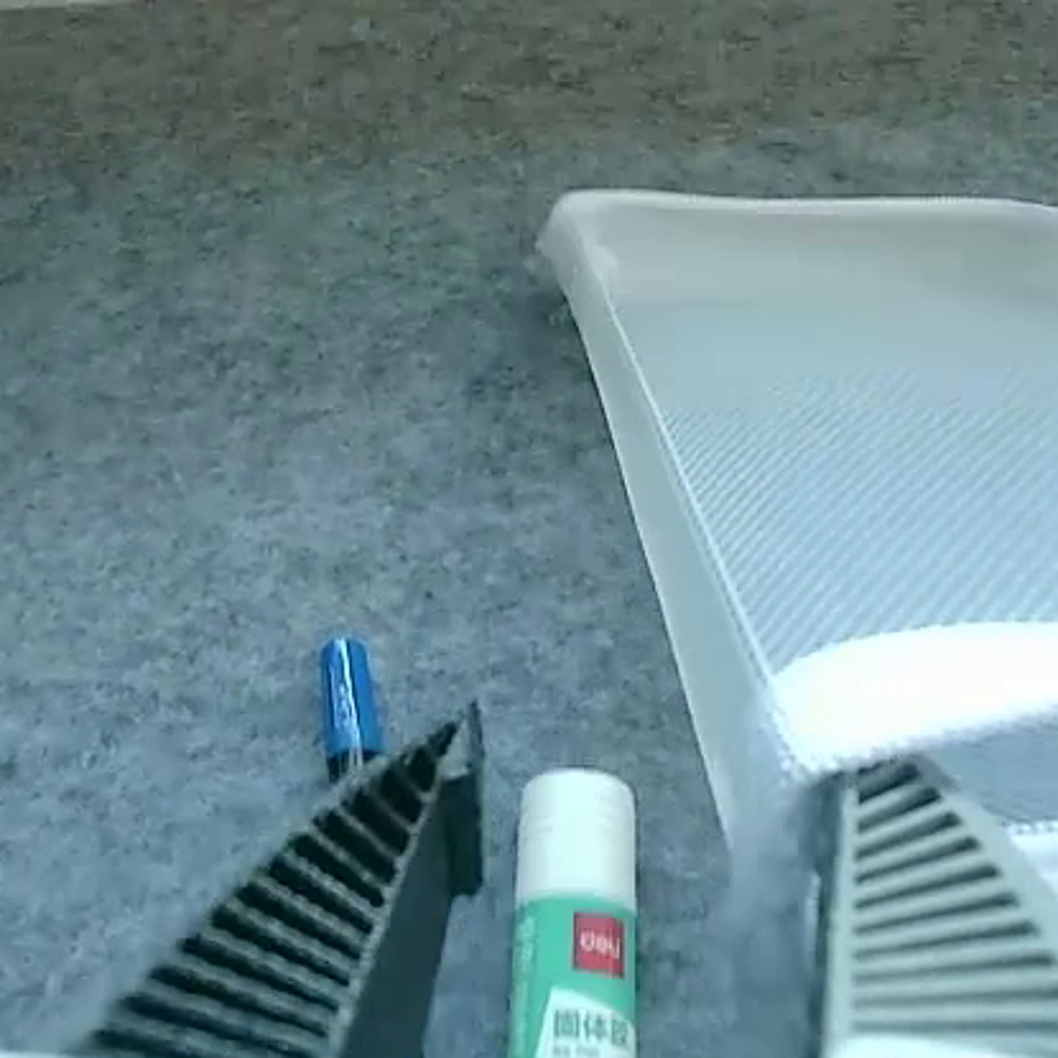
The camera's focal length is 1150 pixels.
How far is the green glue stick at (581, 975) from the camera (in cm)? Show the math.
Real size: about 2.0 cm
Opposite edges: (511, 975), (636, 975)
Size in the image = 636 - 511 = 125 px
Distance = focal length * real size / size in the image = 1150 * 2.0 / 125 = 18.4 cm
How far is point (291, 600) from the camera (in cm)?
25.5
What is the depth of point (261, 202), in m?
0.35
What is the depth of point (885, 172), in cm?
34.5
